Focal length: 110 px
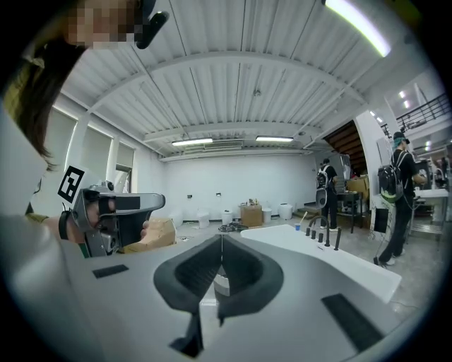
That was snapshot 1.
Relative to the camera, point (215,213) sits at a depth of 12.9 ft.
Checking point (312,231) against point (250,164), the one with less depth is point (312,231).
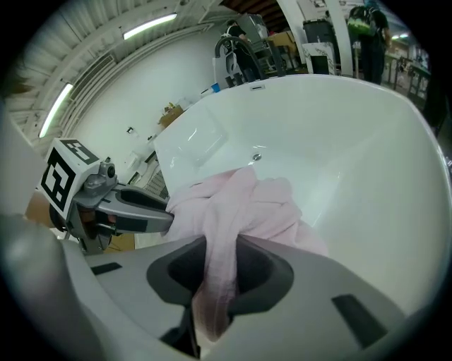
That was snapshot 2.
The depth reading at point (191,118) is 3.1 ft.
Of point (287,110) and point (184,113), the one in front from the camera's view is point (287,110).
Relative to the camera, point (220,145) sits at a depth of 3.5 ft.
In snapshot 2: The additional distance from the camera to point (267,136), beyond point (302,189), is 0.6 ft.
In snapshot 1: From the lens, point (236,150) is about 12.0 ft away.
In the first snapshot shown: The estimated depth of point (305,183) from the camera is 12.9 ft.
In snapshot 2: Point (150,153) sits 9.5 ft from the camera.
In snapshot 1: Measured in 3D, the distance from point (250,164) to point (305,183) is 8.5 ft.
